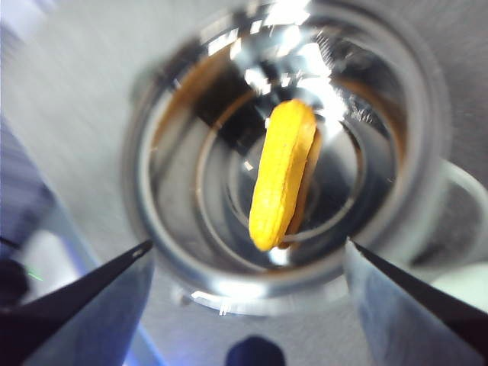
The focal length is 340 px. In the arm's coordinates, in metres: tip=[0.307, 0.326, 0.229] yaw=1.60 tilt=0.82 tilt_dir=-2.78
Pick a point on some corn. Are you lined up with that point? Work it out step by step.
Corn: at (288, 140)
Spot straight below the gripper: (292, 274)
Offset right in the picture ≈ -0.008 m
Offset up in the picture ≈ 0.112 m
Picture right, in the arm's axes = (cos(yaw), sin(yaw)) = (cos(1.60), sin(1.60)) = (-0.029, 1.000)
Picture up, in the arm's axes = (-sin(yaw), cos(yaw)) = (-1.000, -0.029)
Move = offset right × picture right + offset up × picture up = -0.008 × (-0.029, 1.000) + 0.112 × (-1.000, -0.029) = (-0.112, -0.011) m
New position = tip + move = (0.307, 0.326) + (-0.112, -0.011) = (0.195, 0.315) m
Length of the move = √((-0.112)² + (-0.011)²) = 0.113 m
Lined up (within 0.02 m)? 0.113 ≥ 0.02, so no
